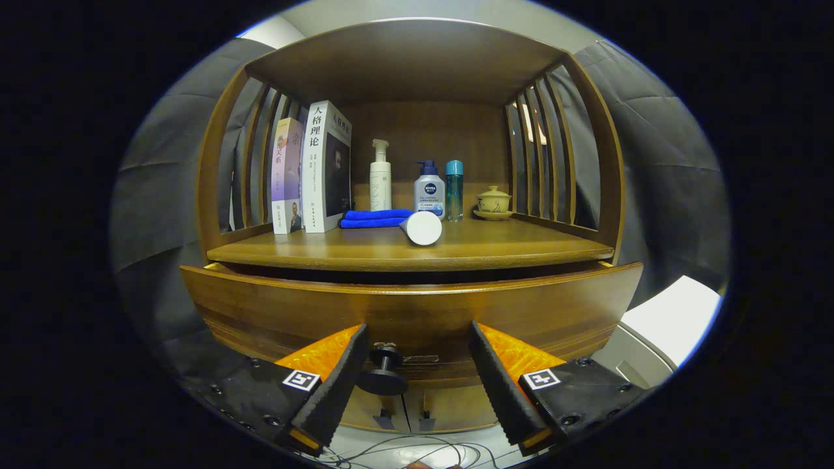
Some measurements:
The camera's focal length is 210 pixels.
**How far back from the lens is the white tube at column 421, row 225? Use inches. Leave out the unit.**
9.0

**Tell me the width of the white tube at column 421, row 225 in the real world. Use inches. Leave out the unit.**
1.6

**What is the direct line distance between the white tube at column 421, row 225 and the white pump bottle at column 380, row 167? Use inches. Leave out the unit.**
9.6

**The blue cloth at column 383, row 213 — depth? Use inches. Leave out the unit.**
14.4

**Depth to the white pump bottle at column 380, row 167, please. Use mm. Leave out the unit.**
399

